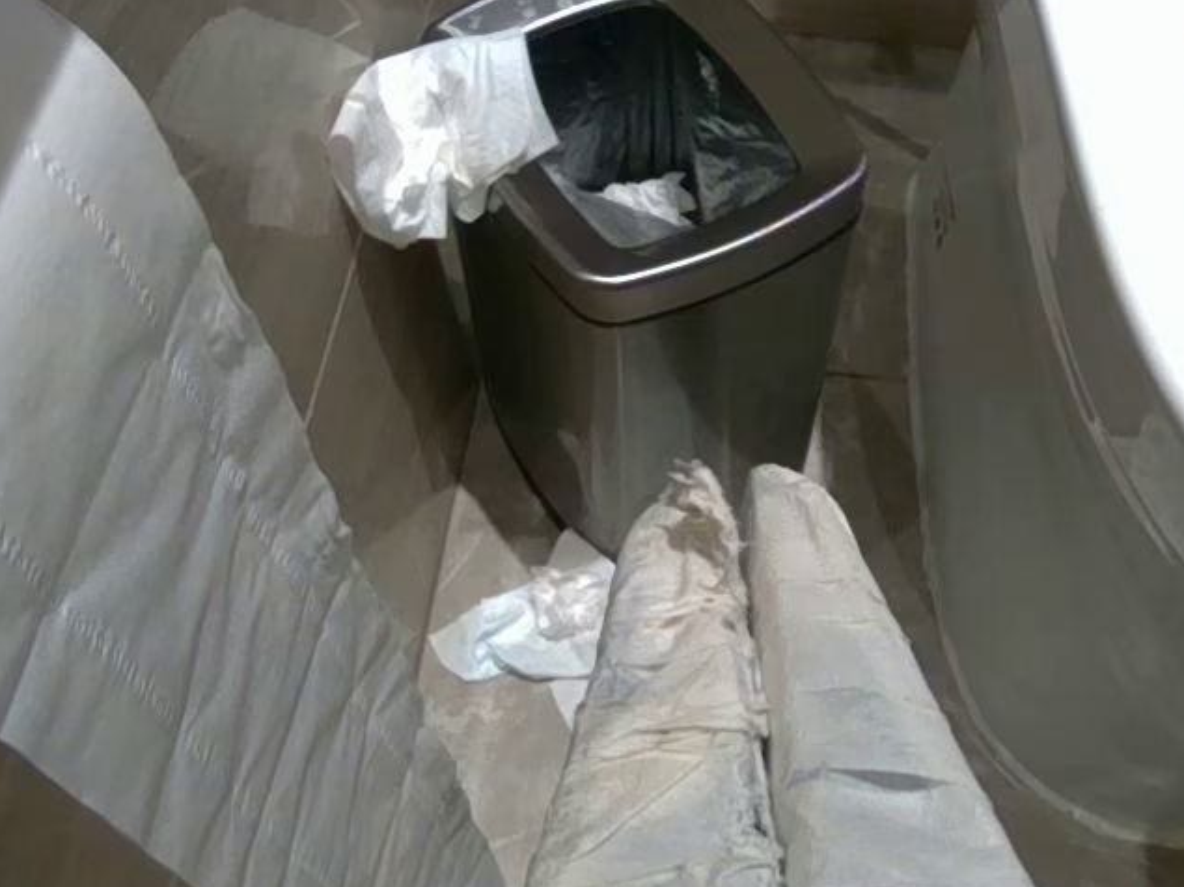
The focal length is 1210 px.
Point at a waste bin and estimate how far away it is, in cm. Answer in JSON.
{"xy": [655, 327], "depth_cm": 61.2}
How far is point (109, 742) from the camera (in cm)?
21.0
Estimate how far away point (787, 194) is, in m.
0.596
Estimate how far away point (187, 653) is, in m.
0.232
